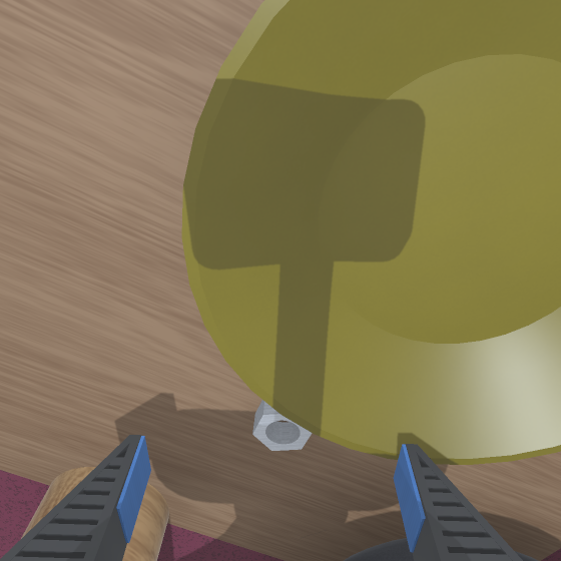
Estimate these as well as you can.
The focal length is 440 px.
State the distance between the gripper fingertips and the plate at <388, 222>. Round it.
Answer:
Roughly 8 centimetres.
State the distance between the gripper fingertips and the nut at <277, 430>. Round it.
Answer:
Roughly 3 centimetres.
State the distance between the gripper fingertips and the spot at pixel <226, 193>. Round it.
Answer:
Roughly 8 centimetres.
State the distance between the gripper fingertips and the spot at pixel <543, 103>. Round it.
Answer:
Roughly 12 centimetres.
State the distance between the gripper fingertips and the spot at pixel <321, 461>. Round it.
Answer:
Roughly 5 centimetres.
